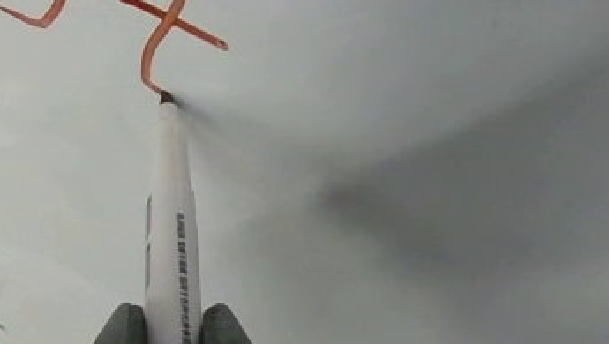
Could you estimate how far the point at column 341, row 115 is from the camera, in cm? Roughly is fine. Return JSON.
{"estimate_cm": 17}
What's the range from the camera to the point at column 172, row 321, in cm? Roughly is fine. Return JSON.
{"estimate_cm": 12}
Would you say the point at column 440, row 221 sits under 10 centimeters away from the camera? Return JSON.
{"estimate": false}
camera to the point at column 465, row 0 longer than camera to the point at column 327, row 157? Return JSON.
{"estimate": false}
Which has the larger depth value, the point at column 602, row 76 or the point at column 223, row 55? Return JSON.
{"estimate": "point at column 223, row 55"}
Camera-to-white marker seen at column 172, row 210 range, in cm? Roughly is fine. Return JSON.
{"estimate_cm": 14}
